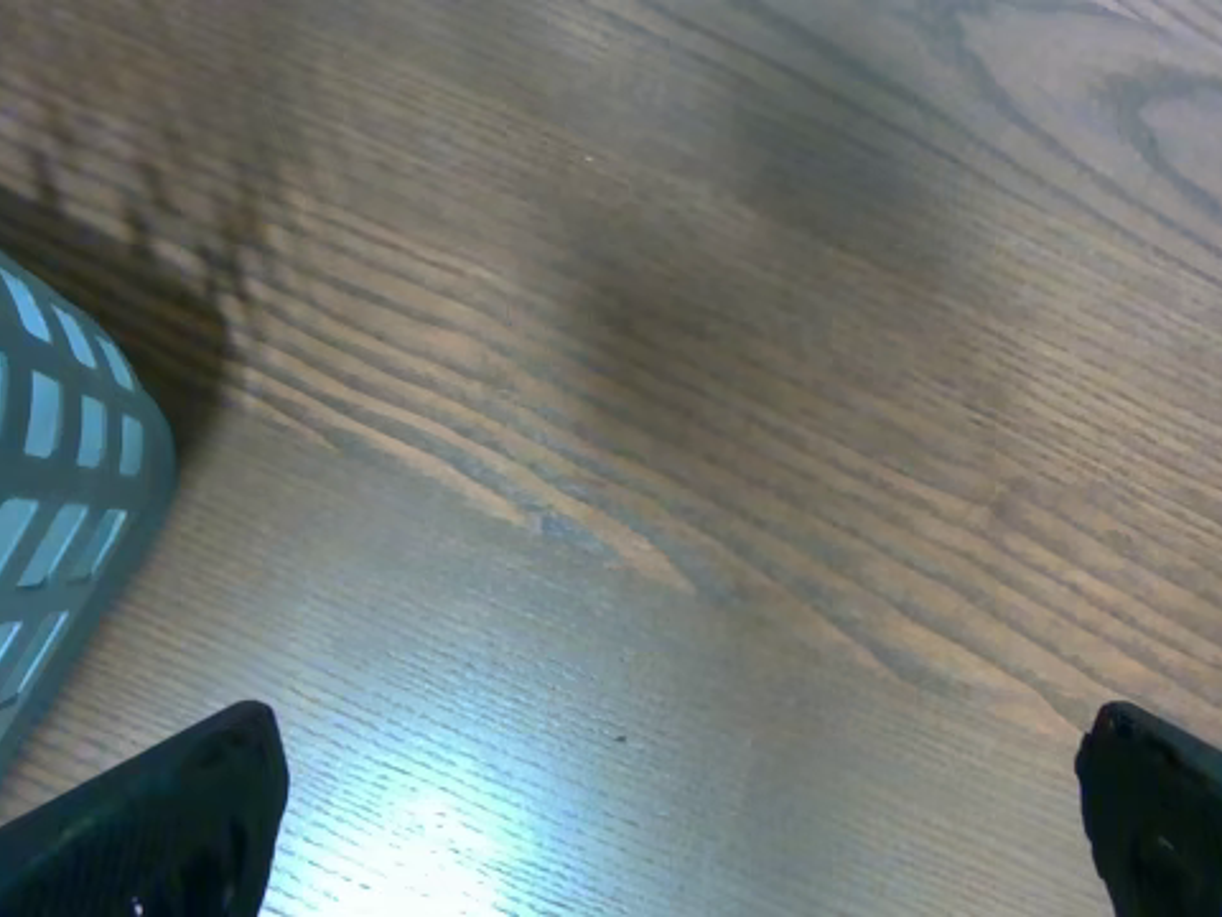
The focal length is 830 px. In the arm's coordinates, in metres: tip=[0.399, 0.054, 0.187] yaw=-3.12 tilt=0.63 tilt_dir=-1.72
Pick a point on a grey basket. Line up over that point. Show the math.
Grey basket: pixel (16, 467)
Where the gripper would land: (603, 648)
Error right in the image ≈ -0.137 m
Error up in the image ≈ 0.046 m
Image right, in the arm's axes = (cos(yaw), sin(yaw)) = (cos(-3.12), sin(-3.12)) = (-1.000, -0.022)
Image up, in the arm's axes = (-sin(yaw), cos(yaw)) = (0.022, -1.000)
Move = error right * image right + error up * image up = -0.137 * (-1.000, -0.022) + 0.046 * (0.022, -1.000) = (0.138, -0.043) m
Goal = tip + move = (0.399, 0.054) + (0.138, -0.043) = (0.537, 0.011) m
Length of the move = sqrt(0.138^2 + (-0.043)^2) = 0.145 m
Lined up to begin with (within 0.02 m)? 0.145 >= 0.02, so no
